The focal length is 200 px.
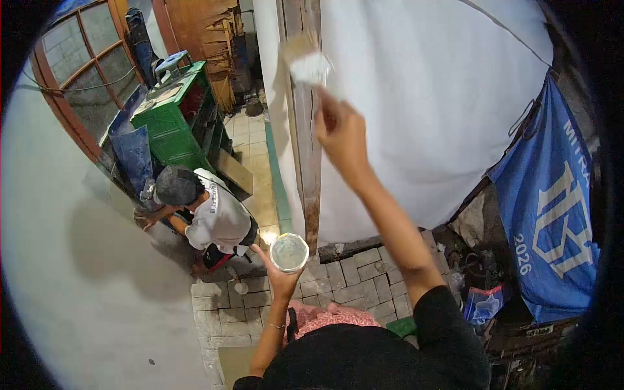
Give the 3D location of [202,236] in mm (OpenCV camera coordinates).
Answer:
(-477, 191, 874)

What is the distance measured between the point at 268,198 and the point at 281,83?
4.758 feet

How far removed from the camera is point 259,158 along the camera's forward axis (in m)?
1.957

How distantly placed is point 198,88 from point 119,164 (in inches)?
29.21

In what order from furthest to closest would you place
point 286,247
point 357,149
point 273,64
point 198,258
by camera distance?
point 198,258 → point 286,247 → point 273,64 → point 357,149

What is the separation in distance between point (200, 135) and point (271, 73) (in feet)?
3.621

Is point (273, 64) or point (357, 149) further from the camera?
point (273, 64)

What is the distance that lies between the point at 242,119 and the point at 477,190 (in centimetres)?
251.9

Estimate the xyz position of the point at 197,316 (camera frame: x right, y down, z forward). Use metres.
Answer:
(-0.763, 0.875, 1.130)

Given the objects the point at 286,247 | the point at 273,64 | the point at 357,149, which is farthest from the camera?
the point at 286,247

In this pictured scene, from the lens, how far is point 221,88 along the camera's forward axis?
192.6cm

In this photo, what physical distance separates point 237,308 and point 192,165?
1031mm

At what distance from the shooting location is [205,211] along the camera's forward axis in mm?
871

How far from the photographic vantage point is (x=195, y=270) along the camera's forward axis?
4.432 ft

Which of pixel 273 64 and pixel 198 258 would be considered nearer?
pixel 273 64

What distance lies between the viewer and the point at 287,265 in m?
0.572

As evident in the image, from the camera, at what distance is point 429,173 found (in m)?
0.871

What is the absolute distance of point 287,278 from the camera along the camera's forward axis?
0.442m

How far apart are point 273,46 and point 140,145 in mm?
973

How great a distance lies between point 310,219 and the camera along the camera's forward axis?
0.854m

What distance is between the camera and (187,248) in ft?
4.114

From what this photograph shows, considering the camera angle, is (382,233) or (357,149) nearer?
(357,149)

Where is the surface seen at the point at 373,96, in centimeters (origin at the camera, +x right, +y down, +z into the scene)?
(19.8, -27.7, 47.1)
